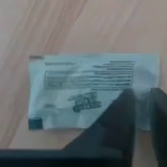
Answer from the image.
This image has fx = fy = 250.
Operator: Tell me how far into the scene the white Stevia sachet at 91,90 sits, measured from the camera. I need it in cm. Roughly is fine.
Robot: 9 centimeters
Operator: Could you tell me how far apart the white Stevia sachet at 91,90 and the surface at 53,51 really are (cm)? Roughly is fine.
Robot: 2 centimeters
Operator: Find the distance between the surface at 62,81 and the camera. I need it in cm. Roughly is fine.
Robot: 9 centimeters
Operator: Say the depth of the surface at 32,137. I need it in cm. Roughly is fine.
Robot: 10 centimeters
